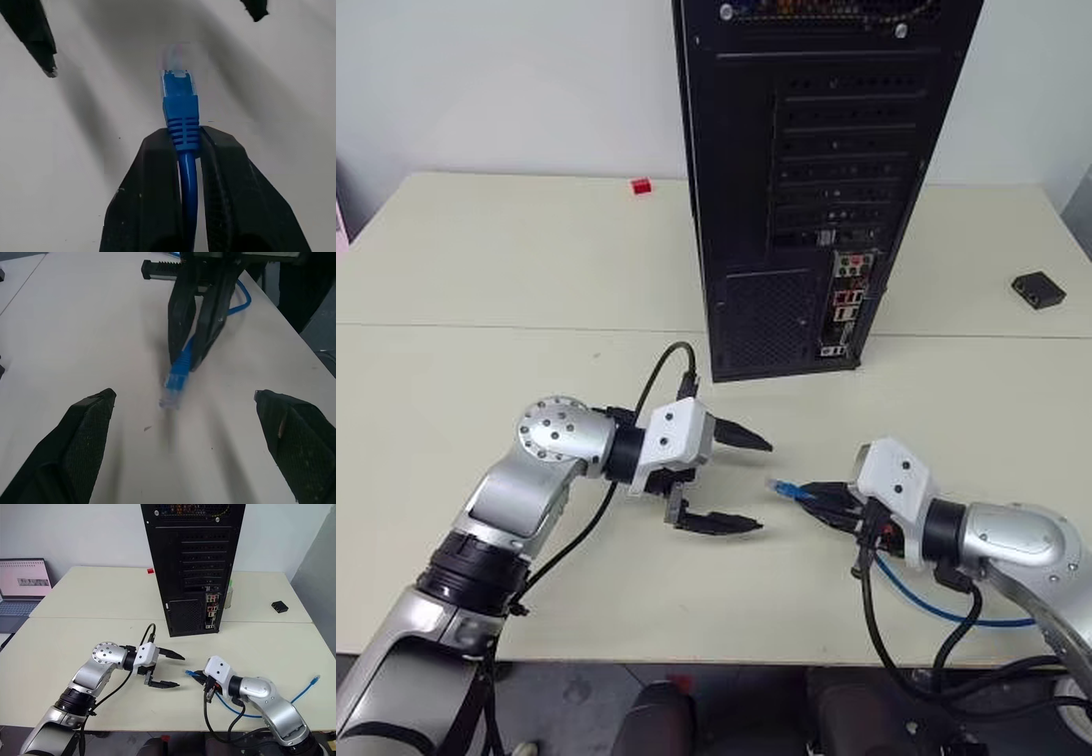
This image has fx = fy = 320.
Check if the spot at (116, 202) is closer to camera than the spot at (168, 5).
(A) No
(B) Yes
(B)
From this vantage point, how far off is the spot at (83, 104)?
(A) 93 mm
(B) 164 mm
(B)
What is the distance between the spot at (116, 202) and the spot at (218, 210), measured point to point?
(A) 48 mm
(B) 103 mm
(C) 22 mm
(C)
